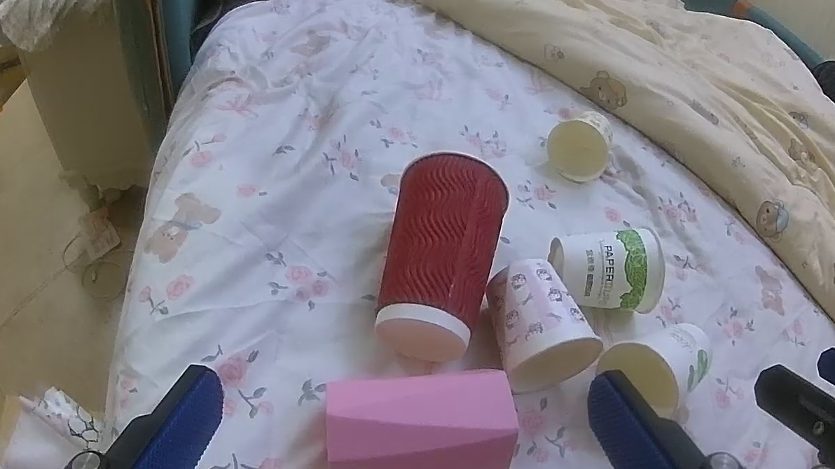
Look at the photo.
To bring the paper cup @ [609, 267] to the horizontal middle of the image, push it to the left.
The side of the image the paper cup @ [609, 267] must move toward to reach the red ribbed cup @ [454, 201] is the left.
